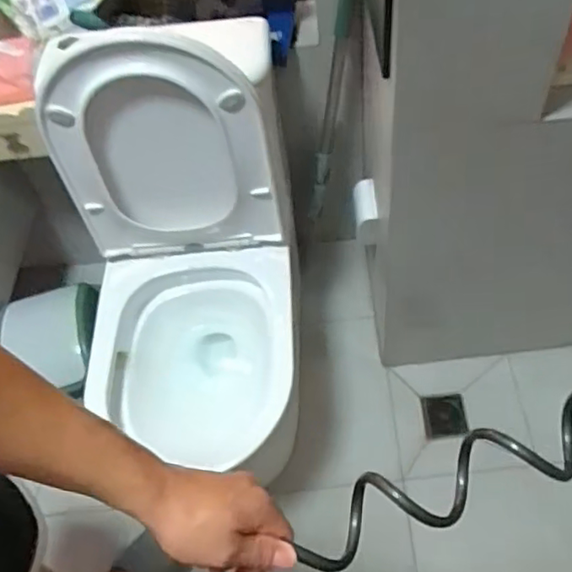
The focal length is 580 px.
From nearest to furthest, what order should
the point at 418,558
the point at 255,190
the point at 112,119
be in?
the point at 112,119
the point at 255,190
the point at 418,558

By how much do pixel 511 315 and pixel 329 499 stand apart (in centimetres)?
57.9

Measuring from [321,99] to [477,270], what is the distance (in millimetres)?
484

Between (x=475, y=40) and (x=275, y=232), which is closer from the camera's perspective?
(x=475, y=40)

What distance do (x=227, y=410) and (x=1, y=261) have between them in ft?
2.141

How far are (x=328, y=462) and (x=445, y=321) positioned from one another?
43.7cm

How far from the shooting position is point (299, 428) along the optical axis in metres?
1.473

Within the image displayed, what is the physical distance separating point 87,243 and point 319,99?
792mm

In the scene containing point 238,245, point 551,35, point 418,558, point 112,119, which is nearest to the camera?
point 551,35

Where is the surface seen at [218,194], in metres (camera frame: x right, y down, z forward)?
(-0.117, -0.166, 1.032)

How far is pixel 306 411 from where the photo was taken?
147.6cm

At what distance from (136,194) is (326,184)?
439 millimetres

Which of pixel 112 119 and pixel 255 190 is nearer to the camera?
pixel 112 119

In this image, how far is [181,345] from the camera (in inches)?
50.10

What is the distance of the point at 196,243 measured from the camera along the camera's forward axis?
114.5cm

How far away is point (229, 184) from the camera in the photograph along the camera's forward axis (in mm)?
1013

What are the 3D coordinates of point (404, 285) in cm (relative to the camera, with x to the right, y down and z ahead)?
(27.3, -0.4, 130.8)

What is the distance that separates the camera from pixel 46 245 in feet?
5.142

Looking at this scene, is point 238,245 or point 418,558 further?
point 418,558

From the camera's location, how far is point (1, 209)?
4.575 feet

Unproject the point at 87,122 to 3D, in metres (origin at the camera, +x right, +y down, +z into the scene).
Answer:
(-0.309, -0.260, 0.918)

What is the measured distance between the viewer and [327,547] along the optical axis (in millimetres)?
1302

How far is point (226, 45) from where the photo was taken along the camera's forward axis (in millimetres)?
994
